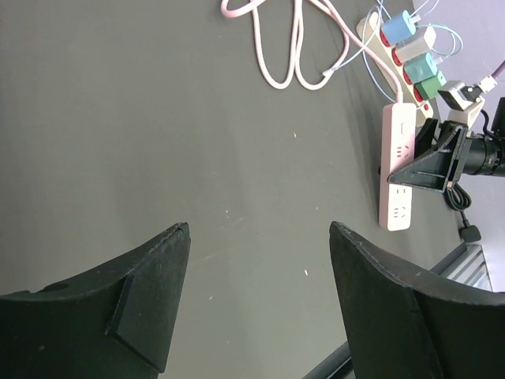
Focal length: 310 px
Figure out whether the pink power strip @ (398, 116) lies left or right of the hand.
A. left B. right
B. right
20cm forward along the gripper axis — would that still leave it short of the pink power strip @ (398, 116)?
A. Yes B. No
A. Yes
